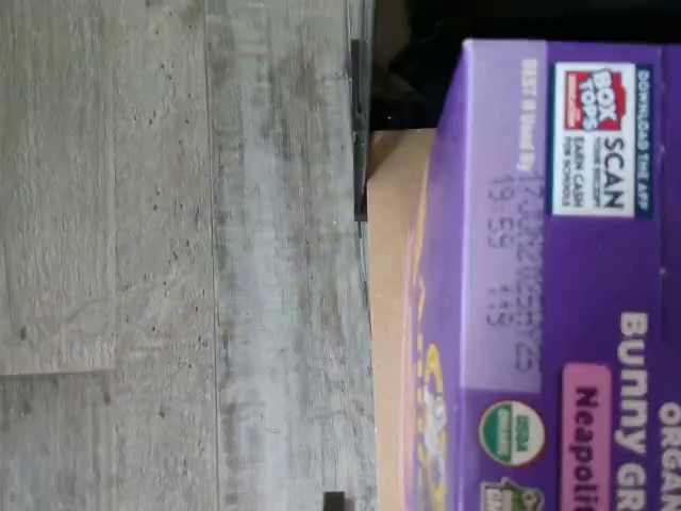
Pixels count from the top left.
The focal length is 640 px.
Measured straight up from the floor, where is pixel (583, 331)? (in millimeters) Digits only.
276
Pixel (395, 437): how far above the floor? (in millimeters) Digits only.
75
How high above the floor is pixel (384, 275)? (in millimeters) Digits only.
74
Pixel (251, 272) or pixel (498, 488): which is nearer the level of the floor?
pixel (251, 272)
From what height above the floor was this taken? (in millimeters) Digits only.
376
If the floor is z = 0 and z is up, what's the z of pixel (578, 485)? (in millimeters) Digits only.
276
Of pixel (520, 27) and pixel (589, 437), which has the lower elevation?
pixel (520, 27)
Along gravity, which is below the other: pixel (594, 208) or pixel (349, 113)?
pixel (349, 113)
